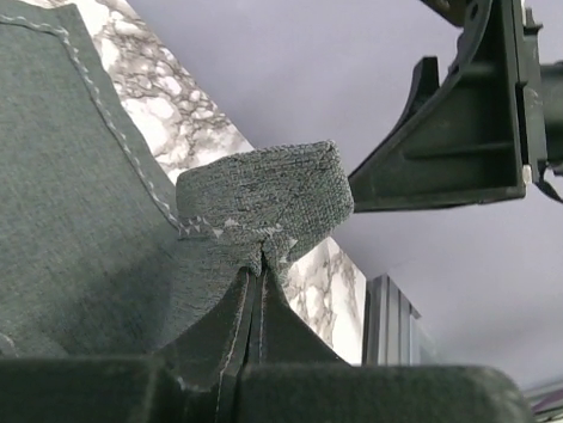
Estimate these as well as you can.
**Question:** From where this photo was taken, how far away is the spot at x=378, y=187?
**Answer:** 23.1 centimetres

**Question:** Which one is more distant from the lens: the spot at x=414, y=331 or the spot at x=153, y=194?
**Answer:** the spot at x=414, y=331

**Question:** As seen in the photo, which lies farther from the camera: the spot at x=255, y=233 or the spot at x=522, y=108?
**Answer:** the spot at x=522, y=108

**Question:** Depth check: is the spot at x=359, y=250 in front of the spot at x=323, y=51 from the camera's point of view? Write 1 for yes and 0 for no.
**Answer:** 0

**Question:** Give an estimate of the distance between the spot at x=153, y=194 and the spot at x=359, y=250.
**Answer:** 33.9 centimetres

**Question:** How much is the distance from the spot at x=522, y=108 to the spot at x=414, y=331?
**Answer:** 47.7 centimetres

